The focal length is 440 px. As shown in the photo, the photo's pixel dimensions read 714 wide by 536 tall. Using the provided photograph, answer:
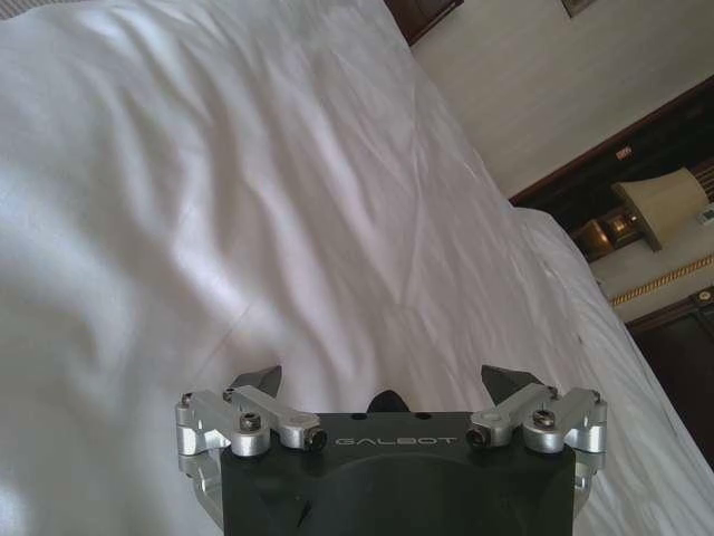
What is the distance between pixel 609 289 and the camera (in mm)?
2486

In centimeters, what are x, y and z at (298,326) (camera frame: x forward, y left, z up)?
(24.1, 3.3, -2.8)

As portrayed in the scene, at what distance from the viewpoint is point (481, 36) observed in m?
3.032

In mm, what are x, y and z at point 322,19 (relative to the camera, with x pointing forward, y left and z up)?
(680, 57, 397)

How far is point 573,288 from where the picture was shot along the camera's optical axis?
138.3 cm

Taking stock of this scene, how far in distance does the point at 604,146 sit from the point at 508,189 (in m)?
0.754

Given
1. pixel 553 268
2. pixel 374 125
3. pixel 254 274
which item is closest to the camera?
pixel 254 274

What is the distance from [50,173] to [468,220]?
654mm

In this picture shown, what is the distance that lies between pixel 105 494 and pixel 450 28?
3454 mm

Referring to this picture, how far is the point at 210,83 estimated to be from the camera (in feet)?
0.958

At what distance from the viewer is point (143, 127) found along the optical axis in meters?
0.217

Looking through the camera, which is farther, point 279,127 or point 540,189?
point 540,189

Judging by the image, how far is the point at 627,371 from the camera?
1126 mm

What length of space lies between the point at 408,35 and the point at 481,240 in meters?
2.338

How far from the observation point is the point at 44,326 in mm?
143

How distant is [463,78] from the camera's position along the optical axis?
126.01 inches

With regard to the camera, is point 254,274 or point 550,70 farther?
point 550,70

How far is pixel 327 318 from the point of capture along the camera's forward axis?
0.261 meters

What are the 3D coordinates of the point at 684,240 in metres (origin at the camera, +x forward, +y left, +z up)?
(2.364, -1.758, 0.187)

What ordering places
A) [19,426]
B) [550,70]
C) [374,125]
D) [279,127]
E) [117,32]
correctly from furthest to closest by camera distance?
[550,70] > [374,125] > [279,127] > [117,32] > [19,426]

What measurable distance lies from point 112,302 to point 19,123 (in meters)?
0.079

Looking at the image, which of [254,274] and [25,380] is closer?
[25,380]

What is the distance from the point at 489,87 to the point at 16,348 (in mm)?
3556
